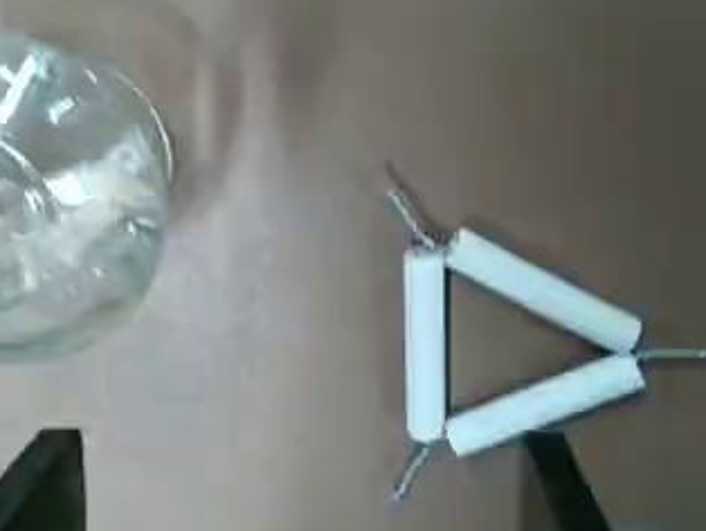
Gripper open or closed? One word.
Open
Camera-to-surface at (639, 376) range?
about 24.0 cm
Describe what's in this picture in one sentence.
A triangle made of three white tubes joined by twisted wire lies to the right of a clear glass vessel, with two black gripper fingertips at the bottom edge.
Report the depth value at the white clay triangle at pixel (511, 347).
about 24.8 cm
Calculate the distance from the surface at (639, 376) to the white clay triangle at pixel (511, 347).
about 3.5 cm
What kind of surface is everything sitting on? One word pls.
Tabletop
